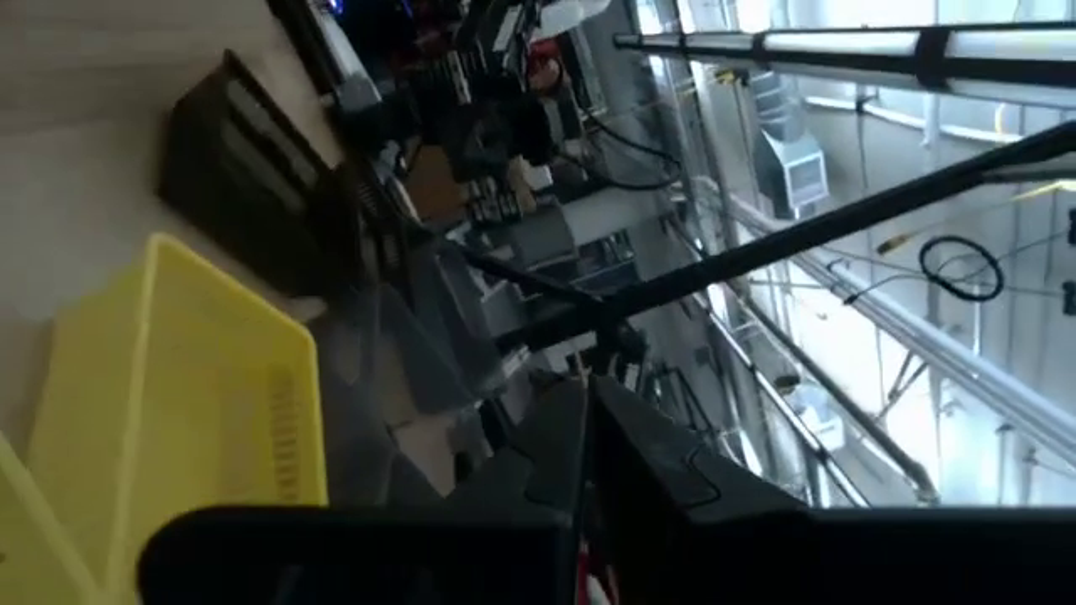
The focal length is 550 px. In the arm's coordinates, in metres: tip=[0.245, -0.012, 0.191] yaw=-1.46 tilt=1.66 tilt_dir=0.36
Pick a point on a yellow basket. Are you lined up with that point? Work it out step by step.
Yellow basket: pixel (177, 429)
Going straight down, the gripper lands: left of the picture
Offset right in the picture ≈ -0.019 m, ignoring height (the point only appears right of the landing spot because of the viewpoint)
Offset up in the picture ≈ 0.152 m
Picture right, in the arm's axes = (cos(yaw), sin(yaw)) = (cos(-1.46), sin(-1.46)) = (0.111, -0.994)
Picture up, in the arm's axes = (-sin(yaw), cos(yaw)) = (0.994, 0.111)
Move = offset right · picture right + offset up · picture up = -0.019 · (0.111, -0.994) + 0.152 · (0.994, 0.111) = (0.149, 0.036) m
Target = tip + move = (0.245, -0.012) + (0.149, 0.036) = (0.394, 0.024) m
Distance to move = √(0.149² + 0.036²) = 0.153 m
Lined up (within 0.02 m)? 0.153 ≥ 0.02, so no
